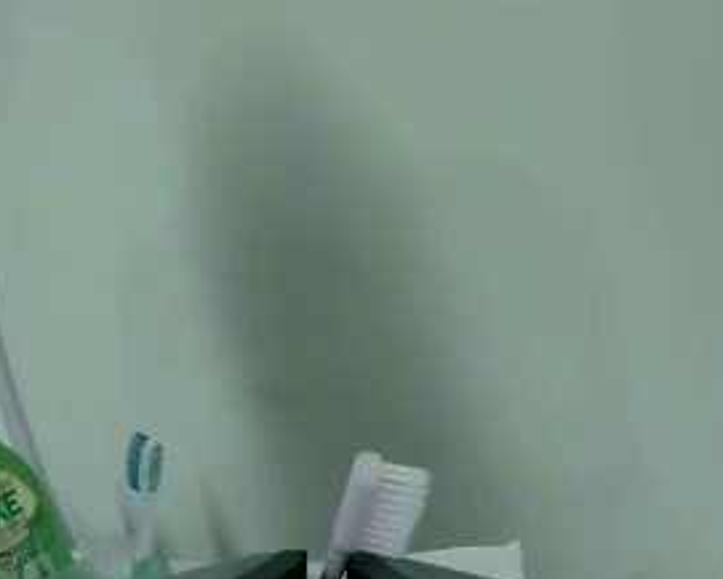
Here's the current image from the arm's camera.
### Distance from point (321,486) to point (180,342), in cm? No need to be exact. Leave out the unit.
24

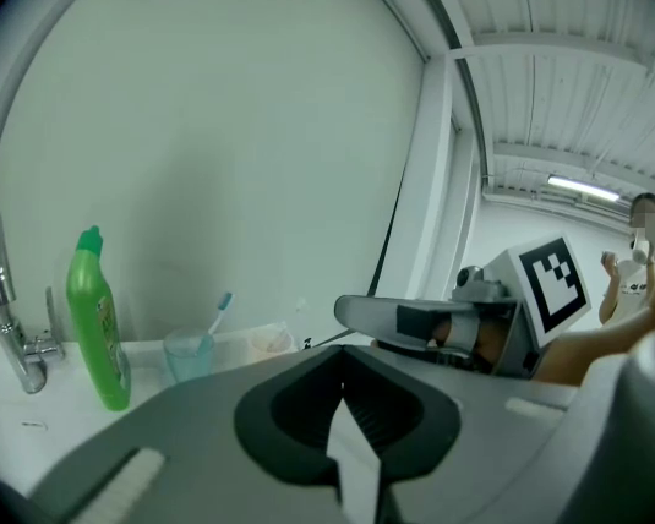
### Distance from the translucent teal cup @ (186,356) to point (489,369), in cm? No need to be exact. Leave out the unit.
34

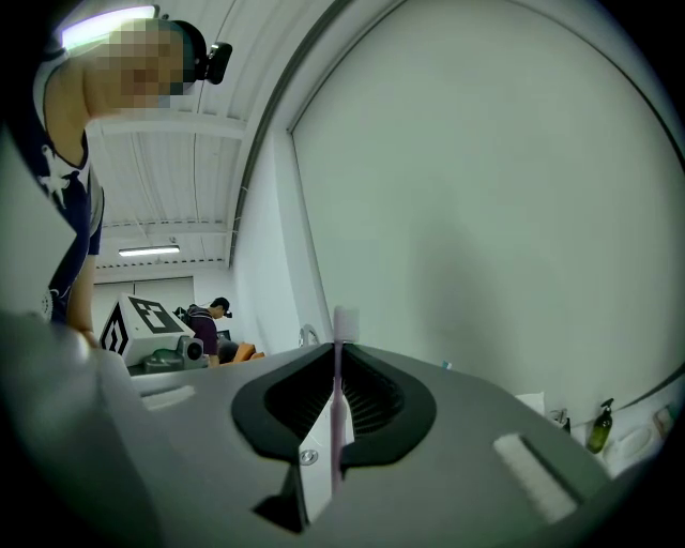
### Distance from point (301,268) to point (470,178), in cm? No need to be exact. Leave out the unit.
78

